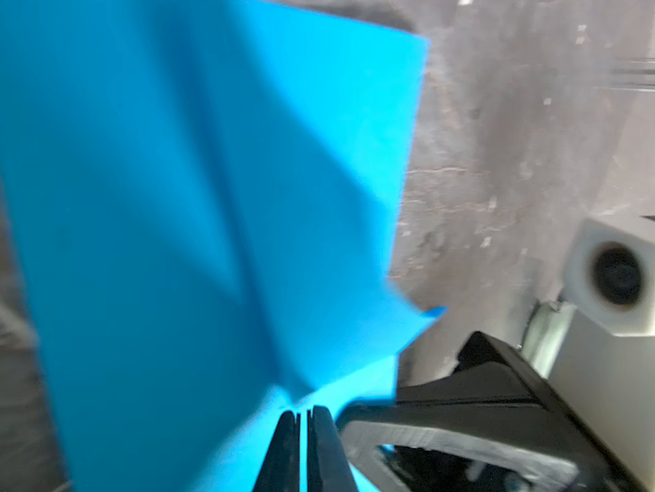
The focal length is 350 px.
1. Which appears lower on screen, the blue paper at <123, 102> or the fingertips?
the fingertips
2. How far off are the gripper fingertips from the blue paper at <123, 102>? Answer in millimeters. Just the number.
85
